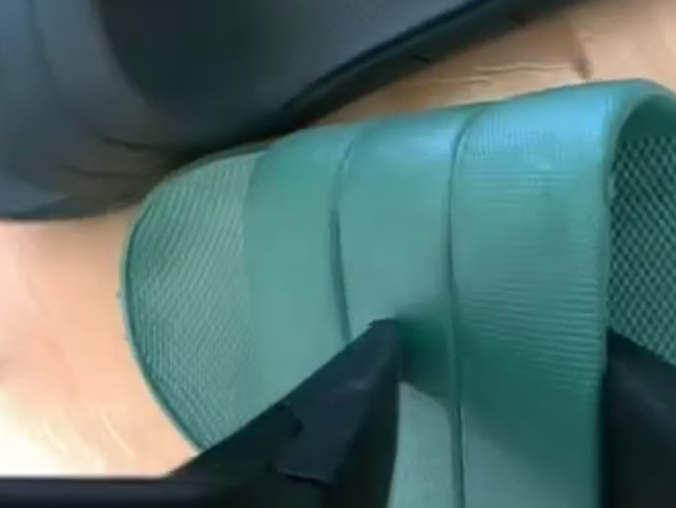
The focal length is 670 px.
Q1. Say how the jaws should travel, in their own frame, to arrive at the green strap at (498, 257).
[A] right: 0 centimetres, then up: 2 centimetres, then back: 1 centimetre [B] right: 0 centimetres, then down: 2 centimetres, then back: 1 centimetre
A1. [A]

